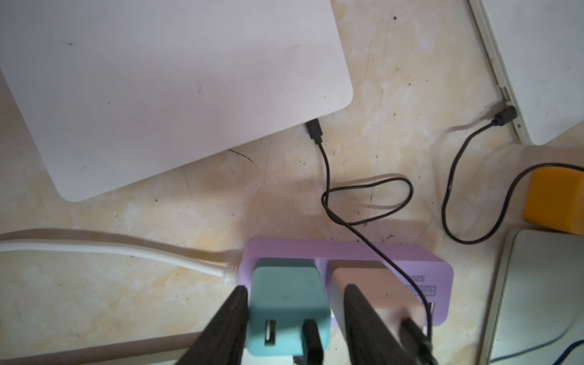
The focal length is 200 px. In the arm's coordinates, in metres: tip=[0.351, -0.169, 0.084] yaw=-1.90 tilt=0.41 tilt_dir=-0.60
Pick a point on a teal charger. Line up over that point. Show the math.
Teal charger: at (289, 298)
Where the gripper would land: (293, 296)
Offset right in the picture: about -0.002 m
Offset up in the picture: about 0.000 m
Picture right, in the arm's axes = (cos(yaw), sin(yaw)) = (cos(-1.90), sin(-1.90)) = (-0.323, -0.946)
Picture up, in the arm's axes = (-sin(yaw), cos(yaw)) = (0.946, -0.323)
Move = offset right * picture right + offset up * picture up = -0.002 * (-0.323, -0.946) + 0.000 * (0.946, -0.323) = (0.001, 0.002) m
New position = tip + move = (0.351, -0.169) + (0.001, 0.002) = (0.352, -0.167) m
Length of the move = sqrt(0.001^2 + 0.002^2) = 0.002 m
Already lined up (within 0.02 m)? 0.002 < 0.02, so yes
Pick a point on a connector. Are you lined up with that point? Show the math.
Connector: at (313, 126)
Where the gripper would land: (293, 296)
Offset right in the picture: about 0.022 m
Offset up in the picture: about 0.084 m
Picture right, in the arm's axes = (cos(yaw), sin(yaw)) = (cos(-1.90), sin(-1.90)) = (-0.323, -0.946)
Picture up, in the arm's axes = (-sin(yaw), cos(yaw)) = (0.946, -0.323)
Move = offset right * picture right + offset up * picture up = 0.022 * (-0.323, -0.946) + 0.084 * (0.946, -0.323) = (0.072, -0.048) m
New position = tip + move = (0.351, -0.169) + (0.072, -0.048) = (0.423, -0.217) m
Length of the move = sqrt(0.072^2 + (-0.048)^2) = 0.087 m
Lined up (within 0.02 m)? 0.087 >= 0.02, so no
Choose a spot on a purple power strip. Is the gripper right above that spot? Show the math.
Purple power strip: at (430, 271)
Where the gripper would land: (293, 296)
Offset right in the picture: about 0.105 m
Offset up in the picture: about -0.017 m (measured parallel to the ground, though from here the point appears above the landing spot)
Picture right, in the arm's axes = (cos(yaw), sin(yaw)) = (cos(-1.90), sin(-1.90)) = (-0.323, -0.946)
Picture up, in the arm's axes = (-sin(yaw), cos(yaw)) = (0.946, -0.323)
Move = offset right * picture right + offset up * picture up = 0.105 * (-0.323, -0.946) + (-0.017) * (0.946, -0.323) = (-0.050, -0.094) m
New position = tip + move = (0.351, -0.169) + (-0.050, -0.094) = (0.301, -0.263) m
Length of the move = sqrt((-0.050)^2 + (-0.094)^2) = 0.106 m
Lined up (within 0.02 m)? 0.106 >= 0.02, so no
